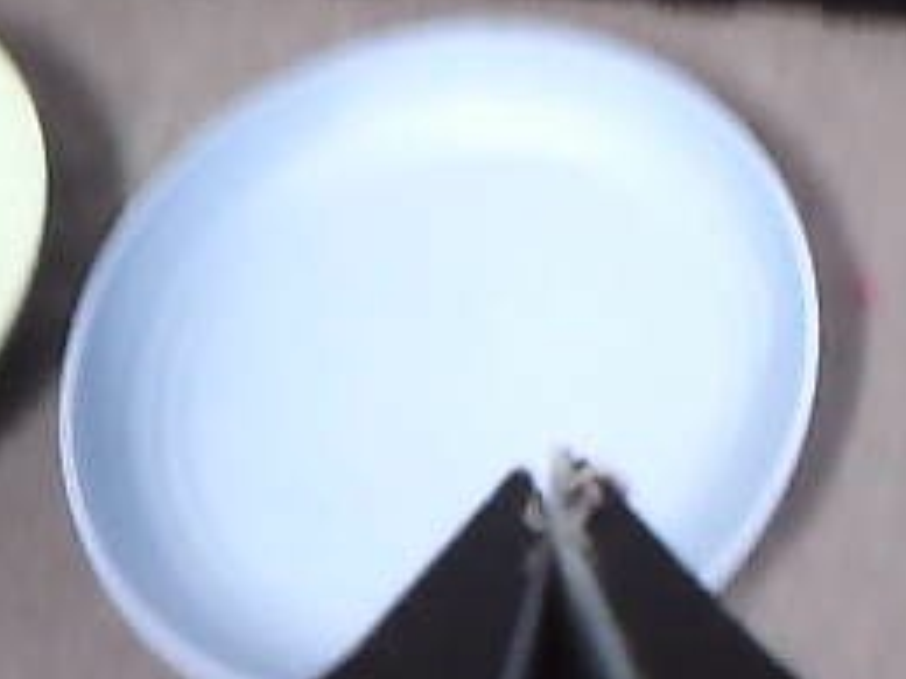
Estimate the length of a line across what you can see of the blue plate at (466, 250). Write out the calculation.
True span ≈ 20.2 cm
Edge pixels: (65, 444), (806, 239)
Span in pixels = sqrt((806 - 65)^2 + (444 - 239)^2) = 769 px
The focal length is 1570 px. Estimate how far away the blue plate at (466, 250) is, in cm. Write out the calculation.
Depth = focal length * true span / span in pixels = 1570 * 20.2 / 769 = 41.2 cm
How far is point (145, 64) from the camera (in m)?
0.50
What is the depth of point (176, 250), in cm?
45.8
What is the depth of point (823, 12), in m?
0.46
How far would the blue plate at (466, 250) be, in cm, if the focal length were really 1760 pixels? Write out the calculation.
Depth = focal length * true span / span in pixels = 1760 * 20.2 / 769 = 46.2 cm
